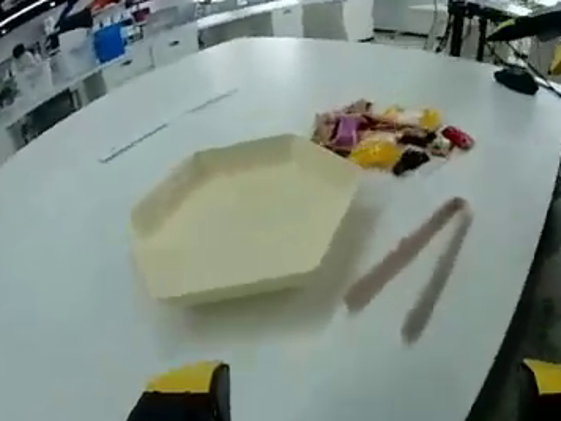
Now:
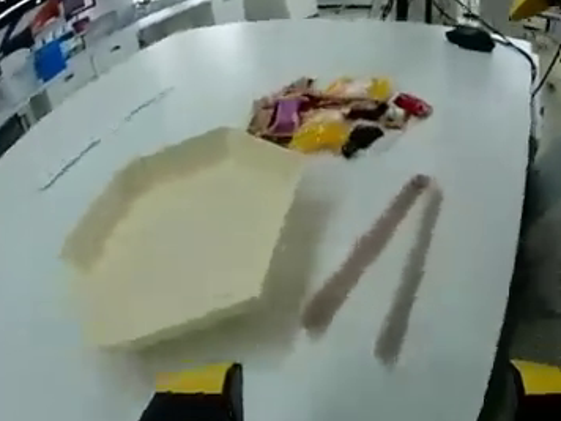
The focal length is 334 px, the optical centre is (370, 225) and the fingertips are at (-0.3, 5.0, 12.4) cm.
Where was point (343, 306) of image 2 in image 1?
[379, 293]
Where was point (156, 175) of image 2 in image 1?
[221, 167]
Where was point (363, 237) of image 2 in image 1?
[402, 241]
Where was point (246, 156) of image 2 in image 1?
[309, 162]
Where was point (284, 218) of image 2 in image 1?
[342, 217]
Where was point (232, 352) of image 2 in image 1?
[278, 317]
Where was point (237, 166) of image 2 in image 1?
[299, 169]
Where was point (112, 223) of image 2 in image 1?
[177, 202]
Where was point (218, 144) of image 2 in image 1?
[283, 148]
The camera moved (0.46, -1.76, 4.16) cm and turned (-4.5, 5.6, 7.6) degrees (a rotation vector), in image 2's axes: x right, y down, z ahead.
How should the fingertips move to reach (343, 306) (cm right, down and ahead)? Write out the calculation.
Match in image 1: (379, 293)
Lens distortion: small
Without the rotation = (379, 293) rotated by (4.5, -5.6, -7.6) degrees = (354, 267)
Disparity in y = 267 − 306 = -39 px
Pixels from centre = 267 − 225 = 42 px
Depth = (focal length × move down − pixels from centre × move ahead) / disparity = (334 × (-1.76) − 42 × 4.16) / (-39) = (-587.84 − 174.72) / (-39) = -762.56 / (-39) = 19.6 cm
Right of the camera = (x − centre x) × depth / focal length = (343 − 370) × 19.6 / 334 = -1.6 cm
Down from the camera = (y − centre y) × depth / focal length = (306 − 225) × 19.6 / 334 = 4.8 cm
From the fingertips = (right, down, depth) − fingertips = (-1.6, 4.8, 19.6) − (-0.3, 5.0, 12.4) = (-1.3, -0.2, 7.2) cm
Is that point where the fingertips would close? no
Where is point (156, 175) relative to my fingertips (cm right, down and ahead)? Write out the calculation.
Match in image 1: (221, 167)
Lens distortion: too large to triangulate
Estimated depth ≈ 27.1 cm
Right of the camera ≈ -20.6 cm
Down from the camera ≈ -4.7 cm
From the fingertips = (right, down, depth) − fingertips = (-20.6, -4.7, 27.1) − (-0.3, 5.0, 12.4) = (-20.3, -9.7, 14.7) cm
Is that point where the fingertips would close? no
